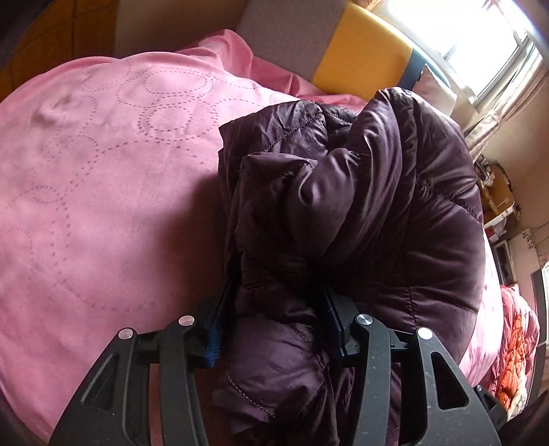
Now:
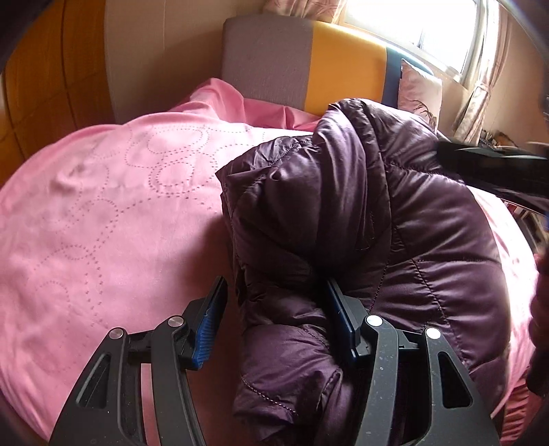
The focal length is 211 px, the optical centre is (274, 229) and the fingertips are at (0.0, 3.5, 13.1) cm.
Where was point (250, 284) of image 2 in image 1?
[246, 271]
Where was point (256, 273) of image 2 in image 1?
[255, 264]
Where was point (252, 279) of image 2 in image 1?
[250, 267]
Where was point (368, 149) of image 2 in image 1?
[405, 162]
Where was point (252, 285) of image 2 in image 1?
[248, 273]
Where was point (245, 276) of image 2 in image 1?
[241, 260]
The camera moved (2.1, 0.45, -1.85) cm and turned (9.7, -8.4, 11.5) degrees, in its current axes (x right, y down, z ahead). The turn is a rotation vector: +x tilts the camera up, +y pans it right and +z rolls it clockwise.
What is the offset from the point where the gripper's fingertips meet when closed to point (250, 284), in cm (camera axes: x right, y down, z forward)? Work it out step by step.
Same point in image 1: (246, 271)
Lens distortion: small
Corrected for the turn = (246, 271) rotated by (-9.7, 8.4, -11.5) degrees = (289, 311)
Disparity in x = 289 − 250 = 39 px
Pixels from centre = 289 − 274 = 15 px
Depth = (focal length × move right − pixels from centre × move ahead) / disparity = (211 × 2.1 − 15 × (-1.85)) / 39 = (443.1 − (-27.75)) / 39 = 470.85 / 39 = 12.1 cm
Right of the camera = (x − centre x) × depth / focal length = (250 − 274) × 12.1 / 211 = -1.4 cm
Down from the camera = (y − centre y) × depth / focal length = (284 − 229) × 12.1 / 211 = 3.2 cm
Offset = (right, down, depth) − fingertips = (-1.4, 3.2, 12.1) − (0.0, 3.5, 13.1) = (-1.4, -0.3, -1.0) cm
Would closing now pinch that exact spot? yes
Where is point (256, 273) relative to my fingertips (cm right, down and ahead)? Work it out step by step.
Same point in image 1: (255, 264)
Lens distortion: small
Corrected for the turn = (255, 264) rotated by (-9.7, 8.4, -11.5) degrees = (297, 302)
Disparity in x = 297 − 256 = 41 px
Pixels from centre = 297 − 274 = 23 px
Depth = (focal length × move right − pixels from centre × move ahead) / disparity = (211 × 2.1 − 23 × (-1.85)) / 41 = (443.1 − (-42.55)) / 41 = 485.65 / 41 = 11.8 cm
Right of the camera = (x − centre x) × depth / focal length = (256 − 274) × 11.8 / 211 = -1.0 cm
Down from the camera = (y − centre y) × depth / focal length = (273 − 229) × 11.8 / 211 = 2.5 cm
Offset = (right, down, depth) − fingertips = (-1.0, 2.5, 11.8) − (0.0, 3.5, 13.1) = (-1.0, -1.0, -1.3) cm
Would closing now pinch that exact spot? maybe
